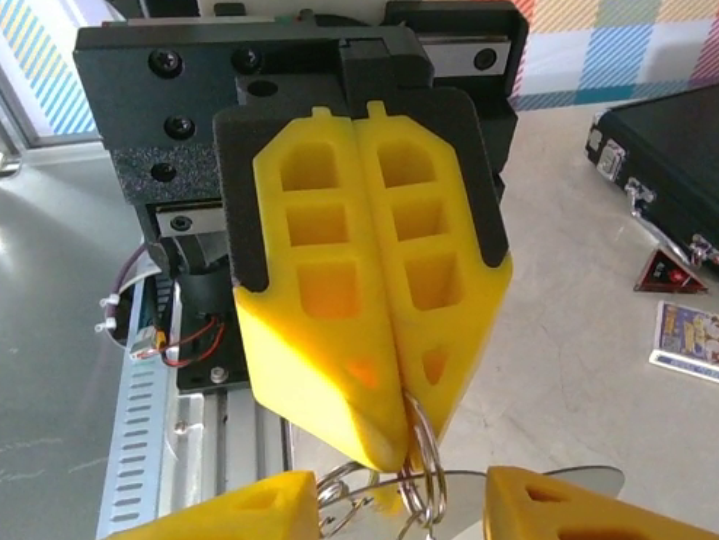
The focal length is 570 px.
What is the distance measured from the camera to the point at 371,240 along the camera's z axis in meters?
0.102

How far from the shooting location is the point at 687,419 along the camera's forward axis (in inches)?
16.89

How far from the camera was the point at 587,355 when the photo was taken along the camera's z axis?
0.475 m

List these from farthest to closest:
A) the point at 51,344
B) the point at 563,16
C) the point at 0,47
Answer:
1. the point at 563,16
2. the point at 0,47
3. the point at 51,344

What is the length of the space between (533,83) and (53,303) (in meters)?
0.645

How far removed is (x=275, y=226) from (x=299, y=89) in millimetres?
35

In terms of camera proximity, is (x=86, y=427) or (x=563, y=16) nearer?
(x=86, y=427)

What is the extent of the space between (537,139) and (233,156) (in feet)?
2.146

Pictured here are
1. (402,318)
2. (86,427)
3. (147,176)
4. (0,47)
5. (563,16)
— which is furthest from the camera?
(563,16)

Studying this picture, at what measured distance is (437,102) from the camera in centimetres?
11.5

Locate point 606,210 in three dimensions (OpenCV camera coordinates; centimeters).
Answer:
(26.5, -6.4, 60.0)

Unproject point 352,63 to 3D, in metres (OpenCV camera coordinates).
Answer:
(-0.001, -0.042, 0.116)

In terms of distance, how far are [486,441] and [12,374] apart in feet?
1.304

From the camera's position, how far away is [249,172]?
10.4 cm

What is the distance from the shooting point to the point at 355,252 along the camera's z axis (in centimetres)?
10.0

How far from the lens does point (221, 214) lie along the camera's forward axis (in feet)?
0.510

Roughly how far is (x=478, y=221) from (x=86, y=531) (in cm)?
40.9

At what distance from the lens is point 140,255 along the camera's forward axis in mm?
579

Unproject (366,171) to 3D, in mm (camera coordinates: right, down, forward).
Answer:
(1, -18, 107)

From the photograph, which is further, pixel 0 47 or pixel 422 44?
pixel 0 47

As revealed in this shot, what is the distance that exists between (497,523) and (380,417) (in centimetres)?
2.4

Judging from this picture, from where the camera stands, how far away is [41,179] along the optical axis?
0.681 meters
